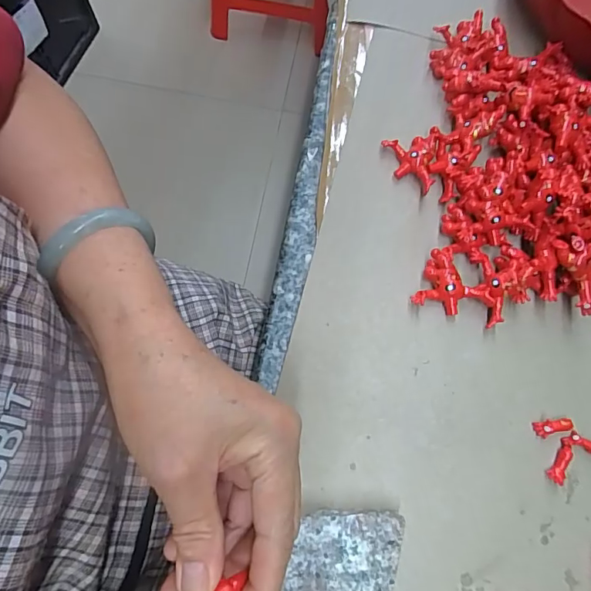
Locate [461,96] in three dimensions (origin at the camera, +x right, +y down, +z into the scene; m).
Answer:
(0.121, -0.146, 0.331)

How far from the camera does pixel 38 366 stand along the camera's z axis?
0.648 feet

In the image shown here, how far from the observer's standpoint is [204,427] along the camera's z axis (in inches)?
7.24

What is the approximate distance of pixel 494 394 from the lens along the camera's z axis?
0.280 meters

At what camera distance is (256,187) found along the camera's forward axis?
133.6 centimetres

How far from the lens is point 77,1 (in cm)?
119.4

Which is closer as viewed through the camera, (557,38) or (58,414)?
(58,414)

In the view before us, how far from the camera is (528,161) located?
0.305 metres

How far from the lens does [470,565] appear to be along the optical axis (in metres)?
0.256

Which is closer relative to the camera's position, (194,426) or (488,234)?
(194,426)

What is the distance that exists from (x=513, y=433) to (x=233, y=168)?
3.919 feet

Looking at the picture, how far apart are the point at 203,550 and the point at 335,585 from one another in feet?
0.289

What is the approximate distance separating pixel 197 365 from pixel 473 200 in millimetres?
207

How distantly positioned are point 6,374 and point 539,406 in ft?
0.941

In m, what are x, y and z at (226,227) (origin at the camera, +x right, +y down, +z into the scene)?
(-0.212, -0.210, 1.391)

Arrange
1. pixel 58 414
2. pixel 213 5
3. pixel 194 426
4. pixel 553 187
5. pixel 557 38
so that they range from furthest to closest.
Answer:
pixel 213 5 > pixel 557 38 > pixel 553 187 > pixel 58 414 > pixel 194 426

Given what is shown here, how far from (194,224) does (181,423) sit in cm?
127.0

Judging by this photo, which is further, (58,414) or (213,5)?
(213,5)

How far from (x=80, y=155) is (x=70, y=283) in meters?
0.083

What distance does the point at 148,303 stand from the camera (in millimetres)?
210

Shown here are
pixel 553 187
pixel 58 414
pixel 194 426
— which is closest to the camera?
pixel 194 426

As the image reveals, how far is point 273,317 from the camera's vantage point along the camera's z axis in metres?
0.299

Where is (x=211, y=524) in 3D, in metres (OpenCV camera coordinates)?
(-0.035, 0.095, 0.187)
